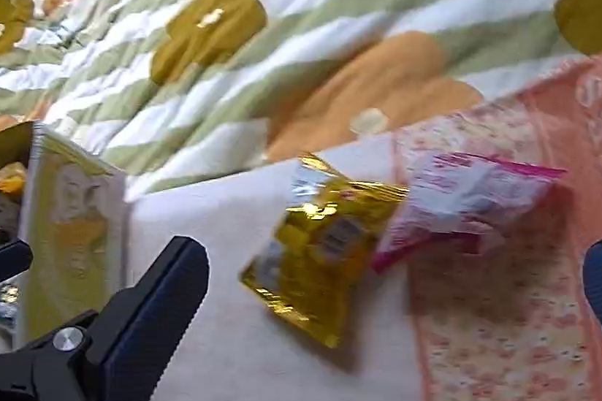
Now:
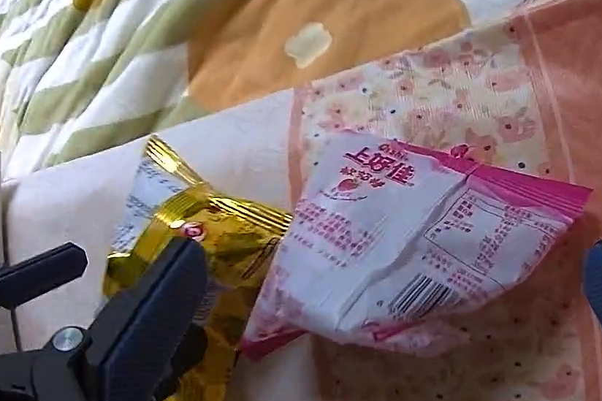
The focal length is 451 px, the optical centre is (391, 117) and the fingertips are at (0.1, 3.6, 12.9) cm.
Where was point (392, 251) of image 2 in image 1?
[468, 187]
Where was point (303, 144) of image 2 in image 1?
[402, 161]
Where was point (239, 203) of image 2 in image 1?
[370, 185]
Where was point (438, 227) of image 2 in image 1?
[489, 180]
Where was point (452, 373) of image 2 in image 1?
[492, 282]
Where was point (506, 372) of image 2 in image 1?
[526, 279]
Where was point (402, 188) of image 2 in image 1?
[467, 168]
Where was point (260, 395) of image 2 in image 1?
[368, 314]
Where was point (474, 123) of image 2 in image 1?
[501, 144]
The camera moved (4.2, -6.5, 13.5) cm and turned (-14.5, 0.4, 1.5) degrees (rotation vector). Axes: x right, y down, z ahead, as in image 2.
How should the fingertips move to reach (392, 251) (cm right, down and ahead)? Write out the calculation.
Same point in image 1: (468, 187)
Lens distortion: small
Without the rotation = (468, 187) rotated by (14.5, -0.4, -1.5) degrees = (465, 70)
Disparity in y = 70 - 251 = -181 px
Pixels from centre = 70 - 117 = -47 px
Depth = (focal length * move down - pixels from centre * move ahead) / disparity = (451 * (-6.5) - (-47) * 13.5) / (-181) = (-2931.5 - (-634.5)) / (-181) = -2297 / (-181) = 12.7 cm
Right of the camera = (x - centre x) * depth / focal length = (392 - 391) * 12.7 / 451 = 0.0 cm
Down from the camera = (y - centre y) * depth / focal length = (251 - 117) * 12.7 / 451 = 3.8 cm
From the fingertips = (right, down, depth) - fingertips = (0.0, 3.8, 12.7) - (0.1, 3.6, 12.9) = (-0.1, 0.2, -0.2) cm
Between the fingers? yes
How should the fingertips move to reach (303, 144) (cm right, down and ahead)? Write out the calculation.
Same point in image 1: (402, 161)
Lens distortion: small
Without the rotation = (402, 161) rotated by (14.5, -0.4, -1.5) degrees = (399, 46)
Disparity in y = 46 - 144 = -98 px
Pixels from centre = 46 - 117 = -71 px
Depth = (focal length * move down - pixels from centre * move ahead) / disparity = (451 * (-6.5) - (-71) * 13.5) / (-98) = (-2931.5 - (-958.5)) / (-98) = -1973 / (-98) = 20.1 cm
Right of the camera = (x - centre x) * depth / focal length = (303 - 391) * 20.1 / 451 = -3.9 cm
Down from the camera = (y - centre y) * depth / focal length = (144 - 117) * 20.1 / 451 = 1.2 cm
From the fingertips = (right, down, depth) - fingertips = (-3.9, 1.2, 20.1) - (0.1, 3.6, 12.9) = (-4.0, -2.4, 7.2) cm
Between the fingers? no
